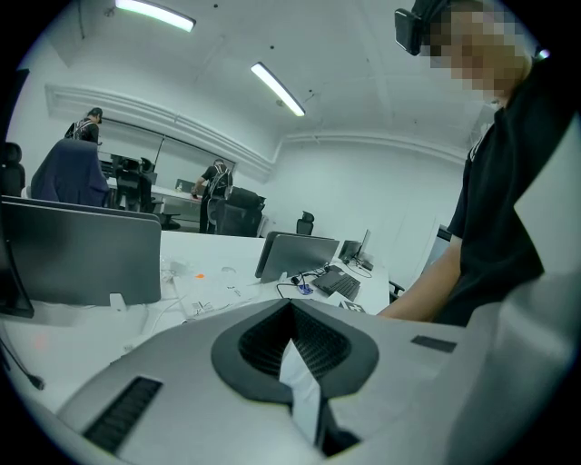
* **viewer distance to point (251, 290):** 21.5 in.
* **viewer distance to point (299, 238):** 26.2 in.
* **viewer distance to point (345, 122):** 95.6 in.
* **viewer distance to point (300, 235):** 27.3 in.
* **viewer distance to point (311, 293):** 26.7 in.
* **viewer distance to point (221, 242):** 36.2 in.
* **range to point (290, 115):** 111.0 in.
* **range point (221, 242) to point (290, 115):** 140.7 in.
